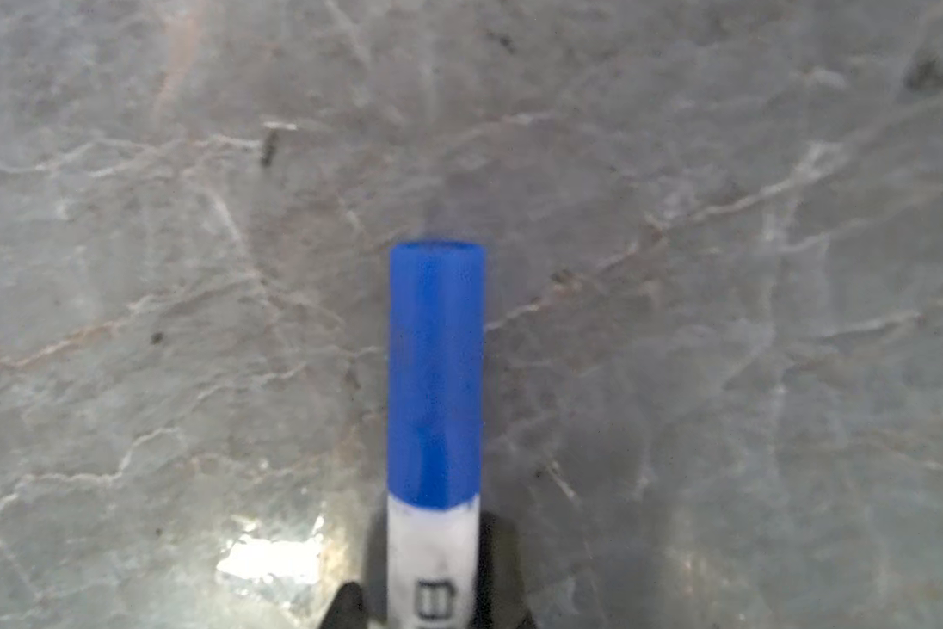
> Is moving up or moving down in the wrist cam view what aims the gripper at the blue cap at (x=426, y=341)?
Up
> What's the horizontal offset of the blue cap at (x=426, y=341) from the tool tip in this view (millimeters)?
1 millimeter to the right
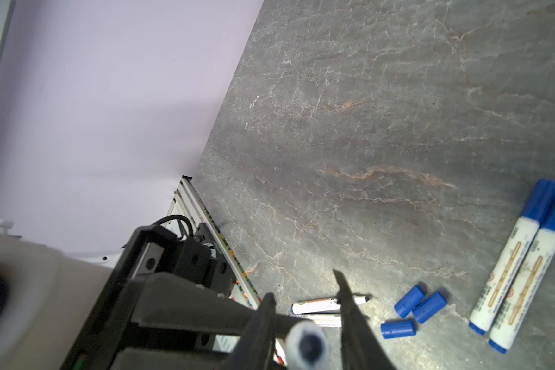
> Is moving up or moving down in the wrist cam view what aims the gripper at the glossy blue cap at (x=395, y=329)?
Down
> What's the horizontal offset of the glossy blue cap at (x=395, y=329) from the tool tip in this view (millimeters)?
97 millimeters to the right
